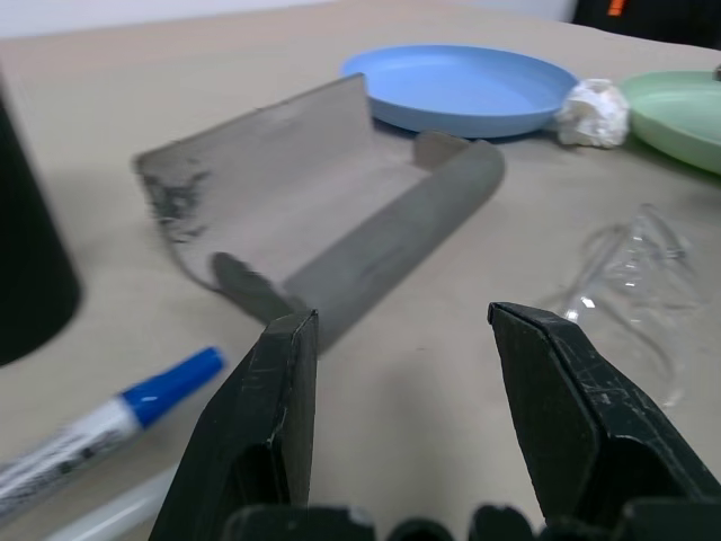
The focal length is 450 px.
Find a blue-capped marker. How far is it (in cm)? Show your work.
Location: (107, 417)
Edges: (93, 410), (116, 446)
Apparent size = sqrt((116 - 93)^2 + (446 - 410)^2) = 43 px
Real size: about 1.2 cm
Depth = focal length * real size / apparent size = 450 * 1.2 / 43 = 12.6 cm
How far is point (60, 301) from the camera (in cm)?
15.6
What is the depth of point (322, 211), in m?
0.222
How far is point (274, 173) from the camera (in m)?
0.216
